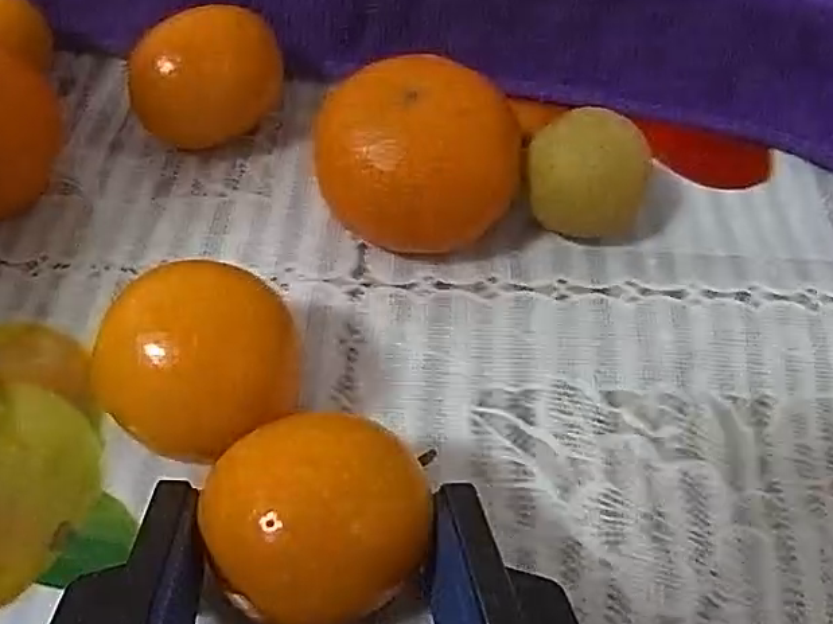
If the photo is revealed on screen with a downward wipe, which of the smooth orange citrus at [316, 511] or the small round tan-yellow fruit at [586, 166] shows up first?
the small round tan-yellow fruit
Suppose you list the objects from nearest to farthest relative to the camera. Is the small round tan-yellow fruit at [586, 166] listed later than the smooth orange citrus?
yes
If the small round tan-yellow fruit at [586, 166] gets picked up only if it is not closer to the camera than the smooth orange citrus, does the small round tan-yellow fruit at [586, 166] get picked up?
yes
